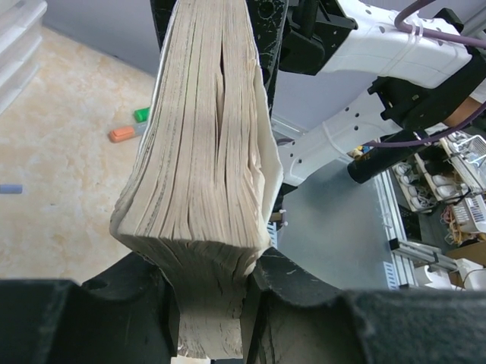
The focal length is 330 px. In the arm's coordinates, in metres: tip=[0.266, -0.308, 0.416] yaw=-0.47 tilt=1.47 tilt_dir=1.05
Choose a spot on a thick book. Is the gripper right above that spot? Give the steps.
Thick book: at (208, 151)
Going straight down, the gripper lands at: (85, 340)
Offset right in the image ≈ -0.029 m (measured in the arm's xy plane; from this camera angle, the point appears right of the landing spot)
Offset up in the image ≈ -0.012 m (measured in the arm's xy plane; from this camera angle, the point appears above the landing spot)
Image right, in the arm's axes = (cos(yaw), sin(yaw)) = (cos(-0.47), sin(-0.47)) = (0.892, -0.453)
Image up, in the arm's axes = (-sin(yaw), cos(yaw)) = (0.453, 0.892)
Move = offset right × image right + offset up × image up = -0.029 × (0.892, -0.453) + (-0.012) × (0.453, 0.892) = (-0.031, 0.002) m
New position = tip + move = (0.266, -0.308) + (-0.031, 0.002) = (0.235, -0.306) m
Distance to move = √((-0.031)² + 0.002²) = 0.031 m
Lined up (within 0.02 m)? 0.031 ≥ 0.02, so no
